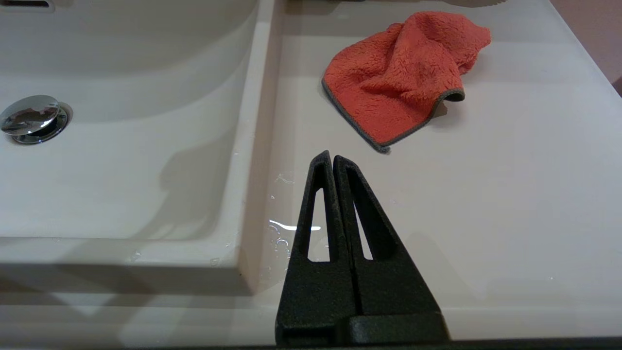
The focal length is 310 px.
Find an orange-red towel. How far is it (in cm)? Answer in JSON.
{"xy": [391, 76], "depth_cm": 30.9}
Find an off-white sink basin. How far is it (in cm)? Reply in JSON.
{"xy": [124, 193], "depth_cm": 30.7}
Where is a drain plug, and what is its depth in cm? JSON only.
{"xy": [33, 119], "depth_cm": 36.1}
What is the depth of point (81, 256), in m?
0.18
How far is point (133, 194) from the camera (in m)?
0.31
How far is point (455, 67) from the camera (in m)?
0.31
